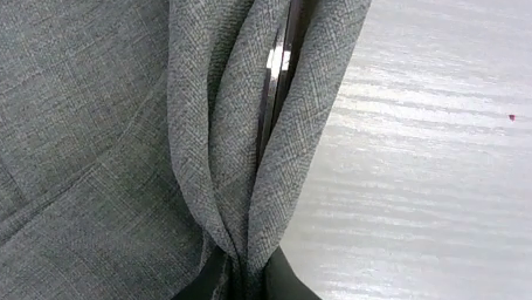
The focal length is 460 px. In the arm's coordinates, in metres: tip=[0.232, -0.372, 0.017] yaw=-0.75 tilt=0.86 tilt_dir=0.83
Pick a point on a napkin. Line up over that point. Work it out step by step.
Napkin: pixel (47, 87)
Where the gripper would land: (245, 251)
Gap right in the picture ≈ -0.065 m
Gap up in the picture ≈ 0.055 m
Picture right, in the arm's axes = (cos(yaw), sin(yaw)) = (cos(-0.75), sin(-0.75)) = (0.732, -0.682)
Picture up, in the arm's axes = (-sin(yaw), cos(yaw)) = (0.682, 0.732)
Move = gap right × picture right + gap up × picture up = -0.065 × (0.732, -0.682) + 0.055 × (0.682, 0.732) = (-0.010, 0.085) m
Goal = tip + move = (0.232, -0.372) + (-0.010, 0.085) = (0.222, -0.287) m
Length of the move = √((-0.010)² + 0.085²) = 0.086 m
Lined up before moving (within 0.02 m)? 0.086 ≥ 0.02, so no
